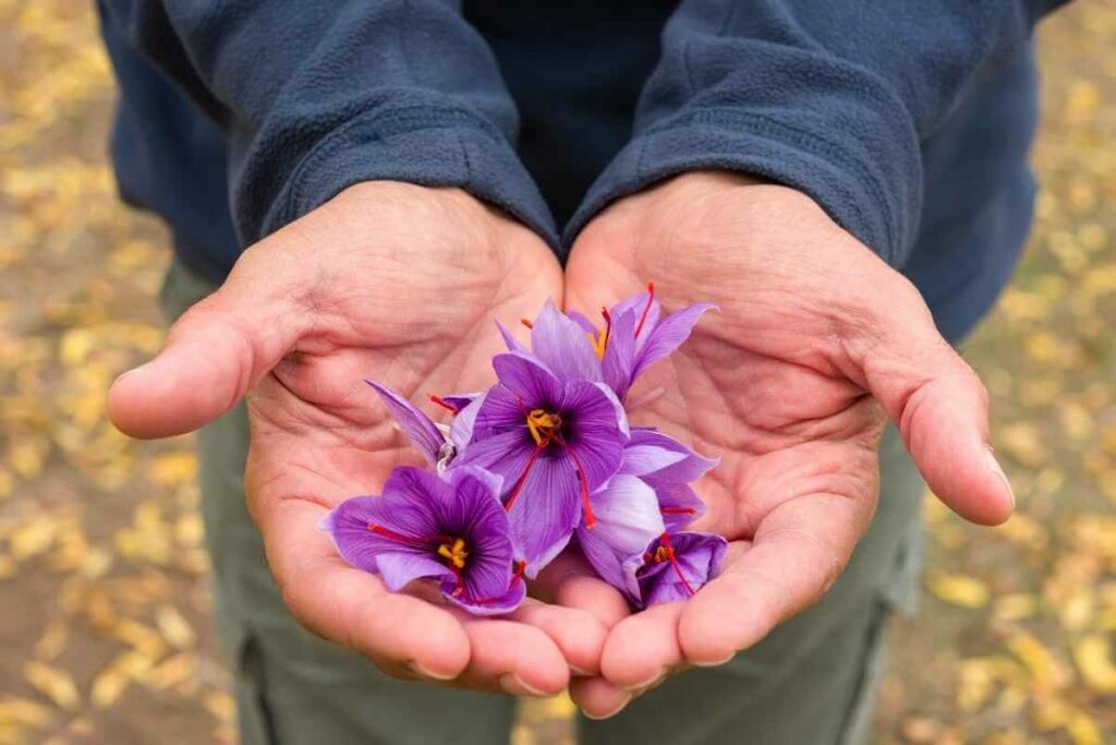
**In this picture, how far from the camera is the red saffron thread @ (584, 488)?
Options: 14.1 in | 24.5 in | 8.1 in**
24.5 in

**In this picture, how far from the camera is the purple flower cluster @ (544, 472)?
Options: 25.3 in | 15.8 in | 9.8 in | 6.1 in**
25.3 in

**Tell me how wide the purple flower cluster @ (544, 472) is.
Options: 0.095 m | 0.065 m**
0.095 m

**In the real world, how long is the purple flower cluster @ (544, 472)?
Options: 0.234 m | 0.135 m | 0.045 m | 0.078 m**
0.135 m

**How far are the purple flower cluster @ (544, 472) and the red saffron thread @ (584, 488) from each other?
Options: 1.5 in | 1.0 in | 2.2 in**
1.0 in

